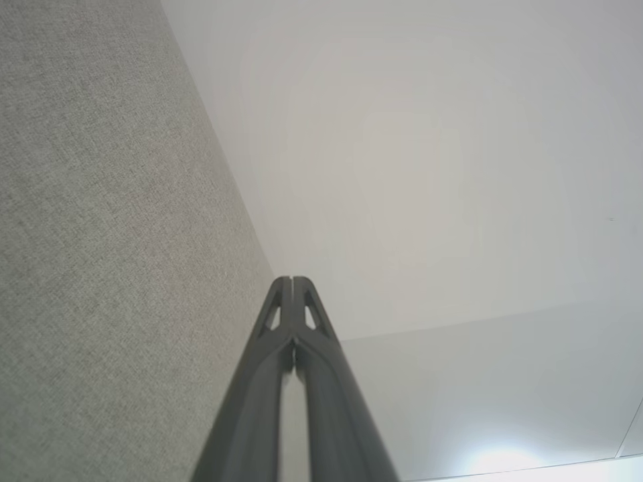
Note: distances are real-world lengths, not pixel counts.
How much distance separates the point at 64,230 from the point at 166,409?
0.12m

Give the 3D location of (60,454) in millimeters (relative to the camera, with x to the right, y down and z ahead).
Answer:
(-110, 91, 128)

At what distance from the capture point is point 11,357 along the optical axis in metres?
0.12

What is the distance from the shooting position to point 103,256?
0.16 meters

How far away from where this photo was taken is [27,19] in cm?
14.1

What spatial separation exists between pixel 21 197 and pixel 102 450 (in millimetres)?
122

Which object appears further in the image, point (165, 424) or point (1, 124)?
point (165, 424)

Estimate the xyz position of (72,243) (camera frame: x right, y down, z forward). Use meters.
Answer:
(-0.120, 0.001, 0.147)

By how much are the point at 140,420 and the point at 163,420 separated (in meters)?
0.02

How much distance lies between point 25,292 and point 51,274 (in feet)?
0.04

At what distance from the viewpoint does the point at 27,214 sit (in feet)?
0.42

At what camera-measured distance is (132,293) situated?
0.581ft

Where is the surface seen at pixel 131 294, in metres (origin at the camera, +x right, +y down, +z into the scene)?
(-0.107, 0.030, 0.176)

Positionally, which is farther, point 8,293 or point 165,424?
point 165,424

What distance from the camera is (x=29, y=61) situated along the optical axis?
0.458 feet

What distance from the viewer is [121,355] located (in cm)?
16.3

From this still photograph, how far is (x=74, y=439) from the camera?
0.13 meters

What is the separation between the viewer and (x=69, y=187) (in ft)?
0.49

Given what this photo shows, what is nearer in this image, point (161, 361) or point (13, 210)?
point (13, 210)

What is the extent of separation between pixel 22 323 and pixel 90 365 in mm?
38
